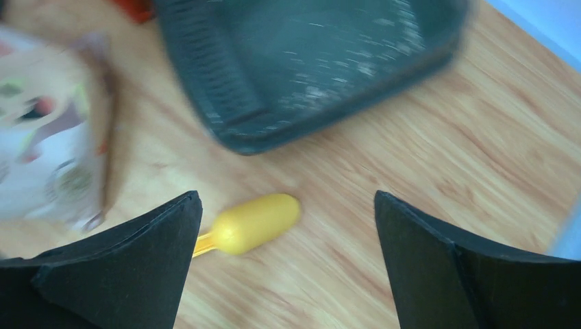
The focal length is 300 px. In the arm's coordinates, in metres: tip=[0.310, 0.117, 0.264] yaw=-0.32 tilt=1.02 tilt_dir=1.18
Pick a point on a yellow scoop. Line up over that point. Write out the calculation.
Yellow scoop: at (259, 219)
Where the gripper would land: (264, 201)
Offset right in the image ≈ -0.006 m
Offset up in the image ≈ -0.022 m
Image right, in the arm's axes = (cos(yaw), sin(yaw)) = (cos(-0.32), sin(-0.32)) = (0.949, -0.315)
Image up, in the arm's axes = (-sin(yaw), cos(yaw)) = (0.315, 0.949)
Move = offset right × image right + offset up × image up = -0.006 × (0.949, -0.315) + (-0.022) × (0.315, 0.949) = (-0.013, -0.019) m
Goal = tip + move = (0.310, 0.117) + (-0.013, -0.019) = (0.297, 0.098) m
Distance to move = √((-0.013)² + (-0.019)²) = 0.023 m
Lined up already (within 0.02 m)? 0.023 ≥ 0.02, so no
